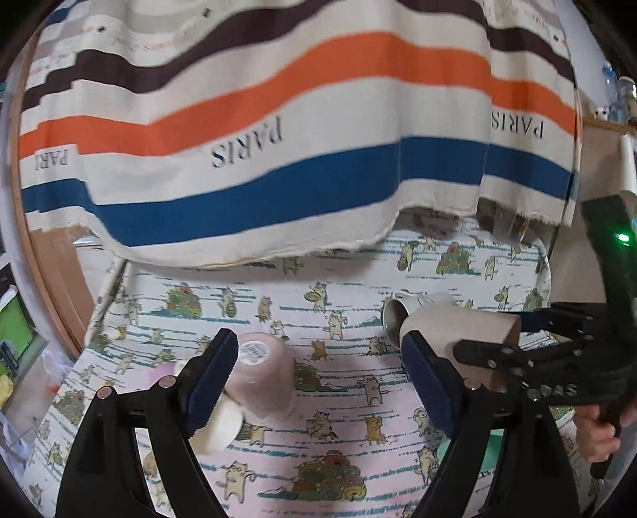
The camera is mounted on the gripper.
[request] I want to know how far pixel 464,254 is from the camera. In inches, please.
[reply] about 15.6 in
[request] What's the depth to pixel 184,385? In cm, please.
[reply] about 7.1 cm
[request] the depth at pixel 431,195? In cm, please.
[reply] about 31.7 cm
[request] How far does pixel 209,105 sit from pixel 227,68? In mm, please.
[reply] about 60 mm
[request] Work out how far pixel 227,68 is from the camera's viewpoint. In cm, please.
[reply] about 23.2 cm
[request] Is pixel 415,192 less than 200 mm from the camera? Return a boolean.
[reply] false
